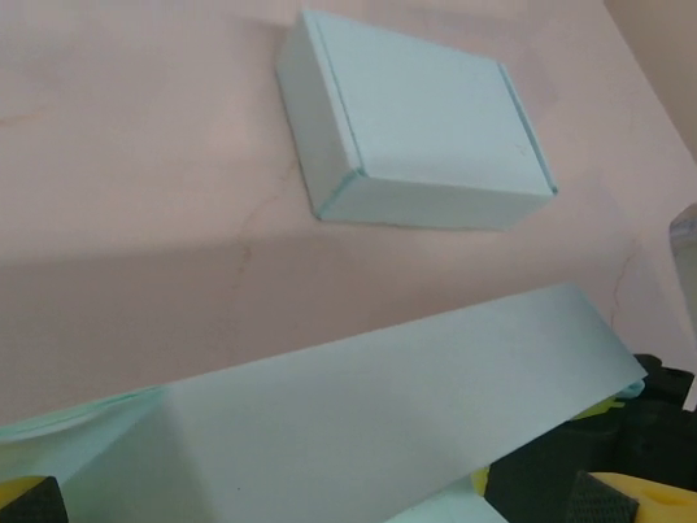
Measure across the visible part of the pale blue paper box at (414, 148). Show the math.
Real size ≈ 11.0 cm
Opposite edges: (409, 224), (423, 41)
Size in pixels = √((423 - 409)² + (224 - 41)²) = 184 px
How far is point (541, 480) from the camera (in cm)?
16.9
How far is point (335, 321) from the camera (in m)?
0.25
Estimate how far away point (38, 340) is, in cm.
18.3
